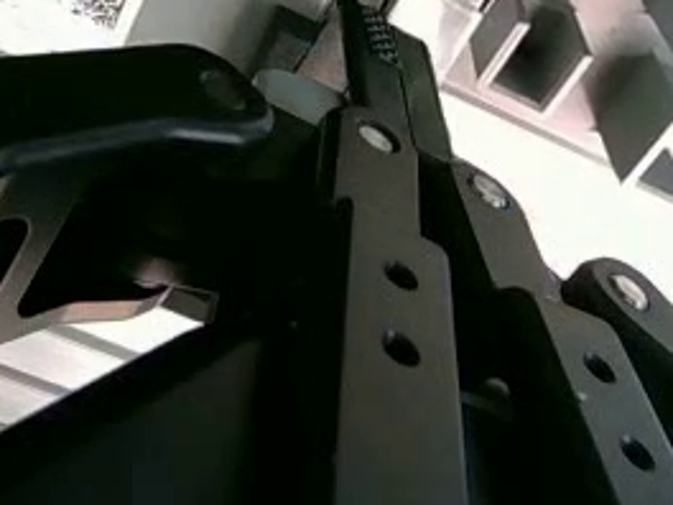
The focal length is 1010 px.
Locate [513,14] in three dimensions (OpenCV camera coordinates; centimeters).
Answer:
(6.0, -8.1, 33.9)

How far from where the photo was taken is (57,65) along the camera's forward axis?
106 mm

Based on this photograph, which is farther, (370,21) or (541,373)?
(370,21)

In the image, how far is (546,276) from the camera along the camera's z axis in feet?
0.387

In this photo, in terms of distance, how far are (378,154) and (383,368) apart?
42 millimetres

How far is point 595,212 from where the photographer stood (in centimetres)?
43.9

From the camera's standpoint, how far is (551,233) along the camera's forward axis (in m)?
0.446

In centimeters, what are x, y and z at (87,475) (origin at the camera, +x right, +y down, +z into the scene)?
(-1.7, 1.5, 7.1)

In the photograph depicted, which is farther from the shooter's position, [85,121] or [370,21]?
[370,21]

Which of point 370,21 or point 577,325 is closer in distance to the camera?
point 577,325

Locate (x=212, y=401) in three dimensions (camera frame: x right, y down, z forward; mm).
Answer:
(-10, 12, 83)

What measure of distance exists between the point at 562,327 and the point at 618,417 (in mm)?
13

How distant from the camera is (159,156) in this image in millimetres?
108

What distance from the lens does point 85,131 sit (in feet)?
0.326

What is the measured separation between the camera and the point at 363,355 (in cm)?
8.4

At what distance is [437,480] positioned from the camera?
0.248 ft

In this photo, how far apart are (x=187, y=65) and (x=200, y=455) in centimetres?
5.5

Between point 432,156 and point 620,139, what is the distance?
0.275m

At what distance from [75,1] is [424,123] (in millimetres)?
107

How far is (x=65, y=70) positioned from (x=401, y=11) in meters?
0.104

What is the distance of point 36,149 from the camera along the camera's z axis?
0.094 m
